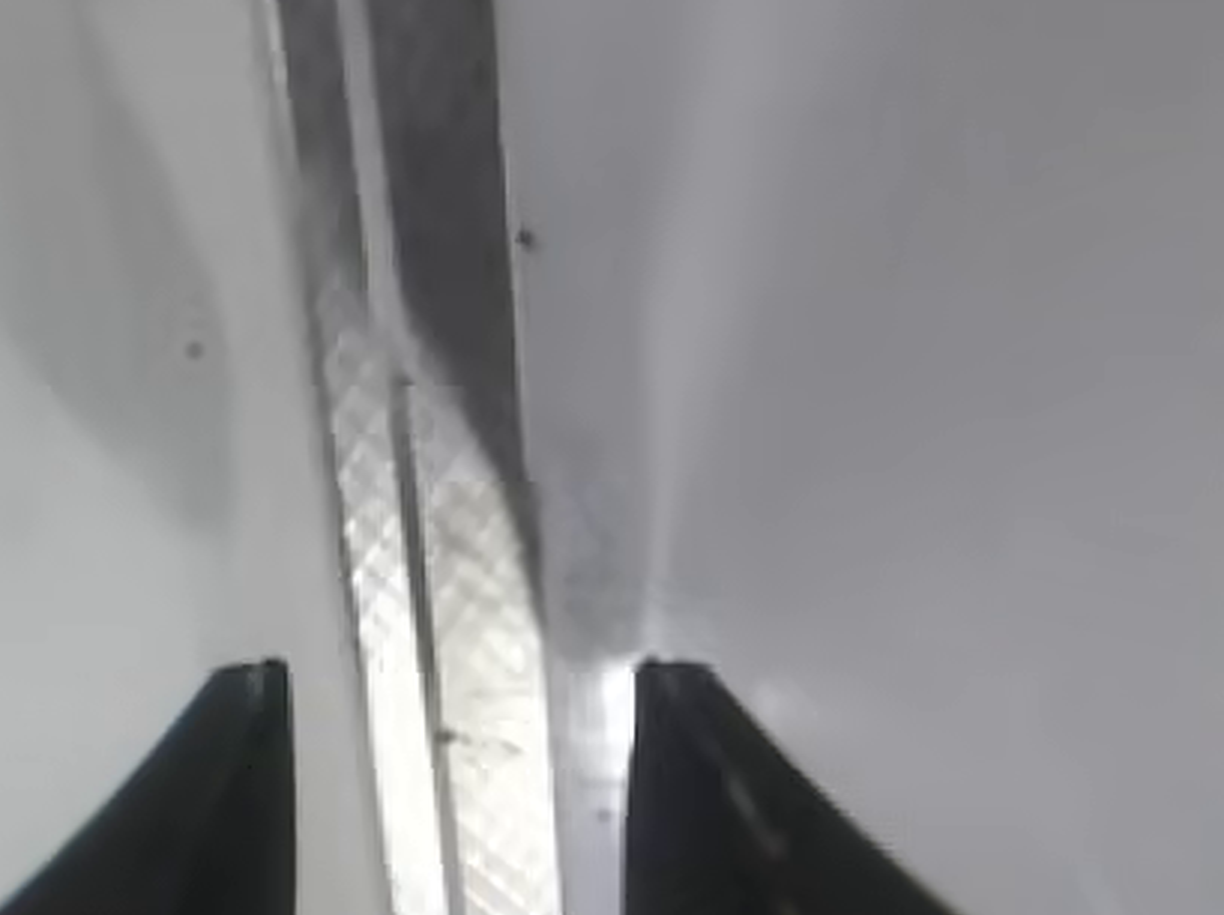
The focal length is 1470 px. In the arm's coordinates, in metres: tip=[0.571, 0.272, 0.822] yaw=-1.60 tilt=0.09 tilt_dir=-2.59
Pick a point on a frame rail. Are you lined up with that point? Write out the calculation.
Frame rail: pixel (435, 467)
Spot straight below the gripper: (451, 639)
Offset right in the picture: about -0.002 m
Offset up in the picture: about 0.019 m
Picture right, in the arm's axes = (cos(yaw), sin(yaw)) = (cos(-1.60), sin(-1.60)) = (-0.029, -1.000)
Picture up, in the arm's axes = (-sin(yaw), cos(yaw)) = (1.000, -0.029)
Move = offset right * picture right + offset up * picture up = -0.002 * (-0.029, -1.000) + 0.019 * (1.000, -0.029) = (0.019, 0.001) m
Goal = tip + move = (0.571, 0.272) + (0.019, 0.001) = (0.590, 0.273) m
Distance to move = sqrt(0.019^2 + 0.001^2) = 0.019 m
Lined up (within 0.02 m)? 0.019 < 0.02, so yes
